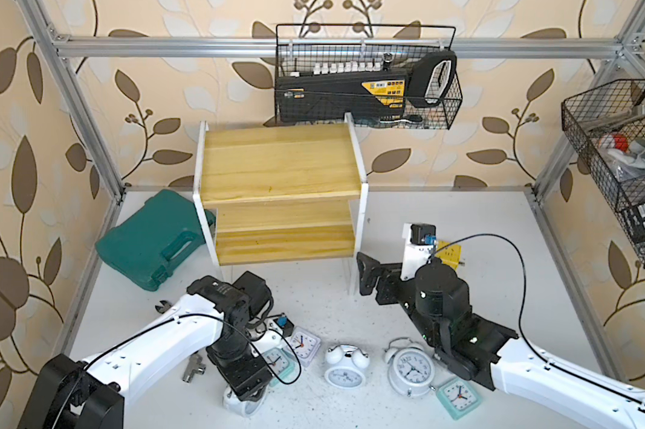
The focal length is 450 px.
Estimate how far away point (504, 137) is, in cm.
113.3
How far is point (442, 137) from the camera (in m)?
1.137
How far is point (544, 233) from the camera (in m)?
1.162
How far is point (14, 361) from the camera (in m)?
0.861
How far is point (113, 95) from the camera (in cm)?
104.2
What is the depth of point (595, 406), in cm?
47.6
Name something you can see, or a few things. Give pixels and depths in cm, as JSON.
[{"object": "black handled tool", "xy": [424, 67], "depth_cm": 84.1}, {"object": "black yellow box", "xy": [321, 96], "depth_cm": 84.6}]
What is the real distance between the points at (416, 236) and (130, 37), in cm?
72.7
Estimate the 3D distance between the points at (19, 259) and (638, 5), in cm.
130.0
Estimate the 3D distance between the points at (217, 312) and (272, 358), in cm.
35.3
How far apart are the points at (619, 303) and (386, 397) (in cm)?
56.4
